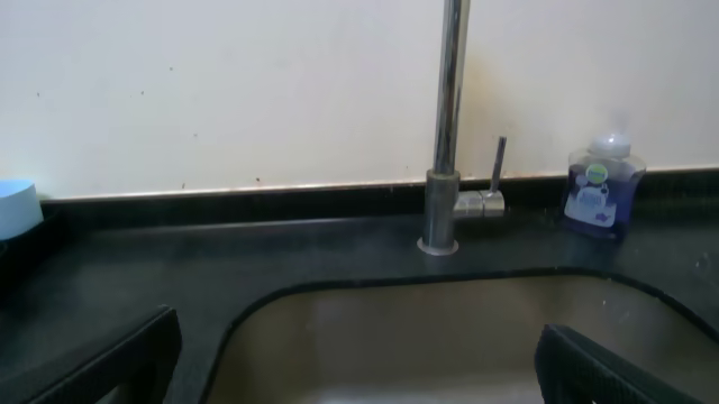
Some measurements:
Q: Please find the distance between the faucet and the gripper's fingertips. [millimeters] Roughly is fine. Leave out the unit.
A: 313
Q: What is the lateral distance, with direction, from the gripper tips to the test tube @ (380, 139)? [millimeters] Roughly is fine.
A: Can't see any test tube.
